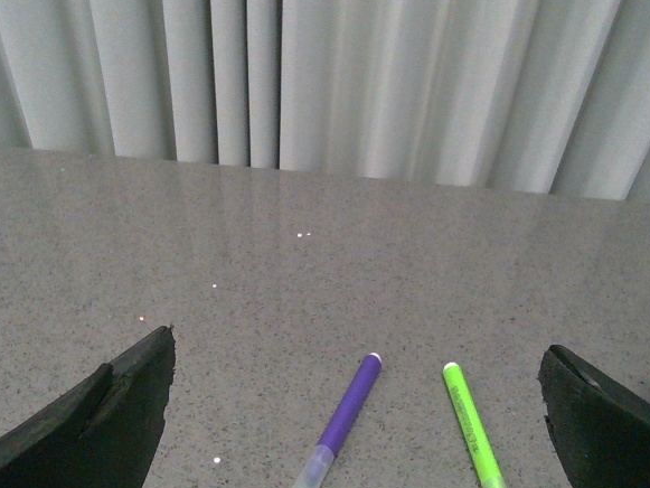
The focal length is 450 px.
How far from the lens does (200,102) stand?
2.149 feet

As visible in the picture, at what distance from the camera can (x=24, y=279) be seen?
1.477 feet

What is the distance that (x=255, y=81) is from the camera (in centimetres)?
62.6

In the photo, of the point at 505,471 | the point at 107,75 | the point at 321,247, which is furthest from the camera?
the point at 107,75

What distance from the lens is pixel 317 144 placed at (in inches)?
27.32

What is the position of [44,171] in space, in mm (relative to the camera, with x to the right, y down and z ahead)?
(-429, -110, 669)

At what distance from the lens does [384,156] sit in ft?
2.243

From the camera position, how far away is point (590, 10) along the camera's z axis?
22.33 inches

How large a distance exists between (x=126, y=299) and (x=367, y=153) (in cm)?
41.3

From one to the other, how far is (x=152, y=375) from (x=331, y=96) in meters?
0.622

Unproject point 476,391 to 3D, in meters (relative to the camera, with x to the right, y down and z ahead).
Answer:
(0.123, 0.120, 0.363)

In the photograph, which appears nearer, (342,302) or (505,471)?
(505,471)

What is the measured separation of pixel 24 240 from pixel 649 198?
34.83 inches

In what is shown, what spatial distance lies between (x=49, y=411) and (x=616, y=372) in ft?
1.467

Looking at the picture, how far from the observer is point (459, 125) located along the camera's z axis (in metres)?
0.661

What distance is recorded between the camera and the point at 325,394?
0.351 meters
